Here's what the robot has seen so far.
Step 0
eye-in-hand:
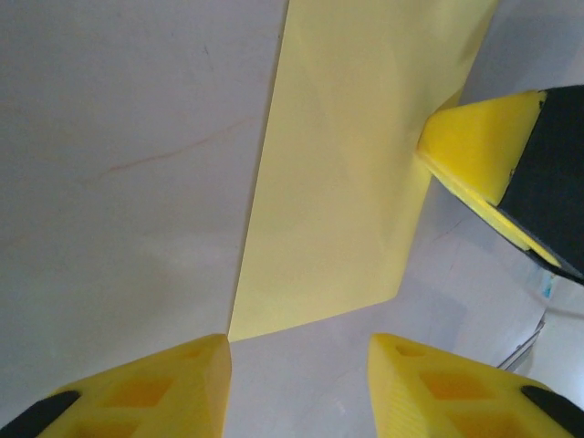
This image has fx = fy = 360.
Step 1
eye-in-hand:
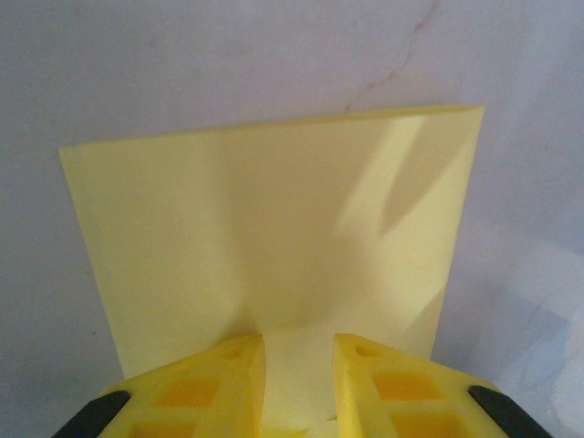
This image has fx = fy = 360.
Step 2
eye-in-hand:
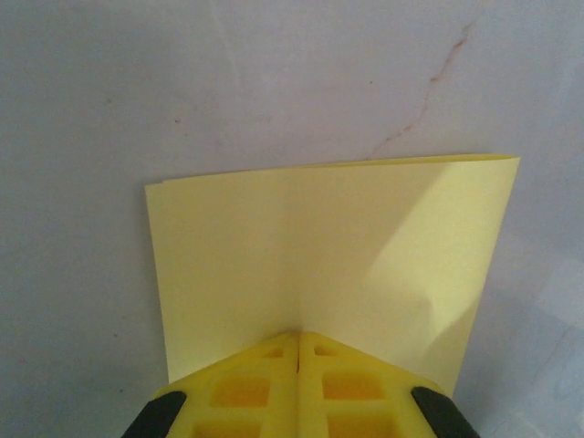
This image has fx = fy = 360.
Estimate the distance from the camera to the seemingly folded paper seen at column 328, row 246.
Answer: around 3.4 in
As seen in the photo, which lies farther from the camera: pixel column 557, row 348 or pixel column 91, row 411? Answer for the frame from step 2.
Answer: pixel column 557, row 348
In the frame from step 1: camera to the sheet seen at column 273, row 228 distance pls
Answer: around 3.3 in
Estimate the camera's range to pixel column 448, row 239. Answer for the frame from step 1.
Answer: around 4.8 in
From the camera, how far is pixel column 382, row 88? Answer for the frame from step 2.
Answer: around 3.2 in
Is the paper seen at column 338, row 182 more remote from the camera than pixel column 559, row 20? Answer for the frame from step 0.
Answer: no
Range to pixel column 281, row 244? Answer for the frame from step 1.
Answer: around 3.4 in
